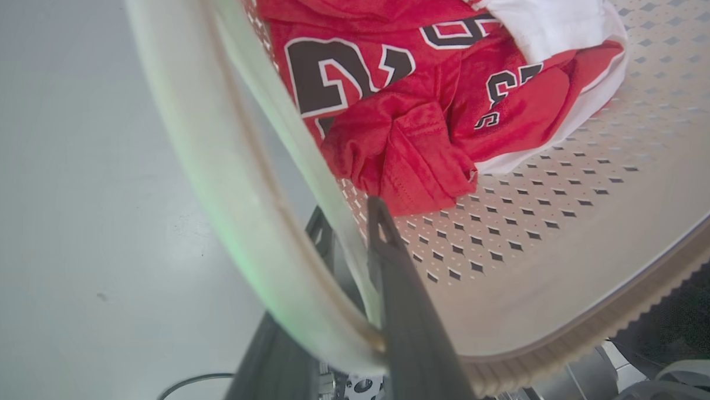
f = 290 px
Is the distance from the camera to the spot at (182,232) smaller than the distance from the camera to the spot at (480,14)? no
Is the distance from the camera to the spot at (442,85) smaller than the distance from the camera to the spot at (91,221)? yes
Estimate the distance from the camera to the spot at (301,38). 7.3 in
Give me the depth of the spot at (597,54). 8.2 in
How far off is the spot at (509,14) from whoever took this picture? 7.2 in
